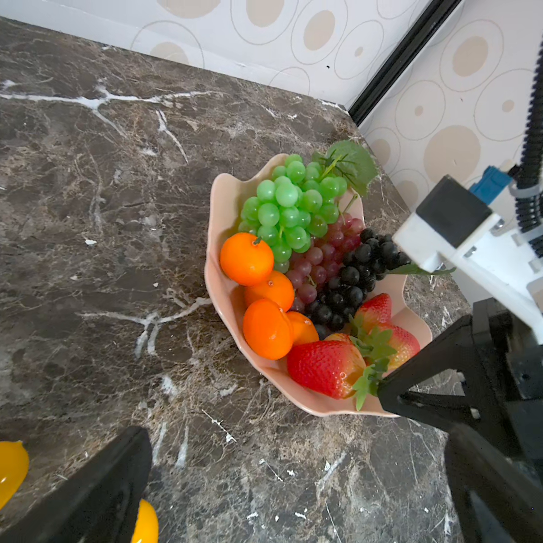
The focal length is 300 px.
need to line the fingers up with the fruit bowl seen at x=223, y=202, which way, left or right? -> Left.
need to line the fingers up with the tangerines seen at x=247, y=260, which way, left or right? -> Left.
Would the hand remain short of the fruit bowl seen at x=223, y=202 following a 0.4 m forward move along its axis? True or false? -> False.
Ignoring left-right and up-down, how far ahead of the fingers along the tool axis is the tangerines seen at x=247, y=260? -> 150 mm.
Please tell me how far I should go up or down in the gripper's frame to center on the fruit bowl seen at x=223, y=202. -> 22 mm up.
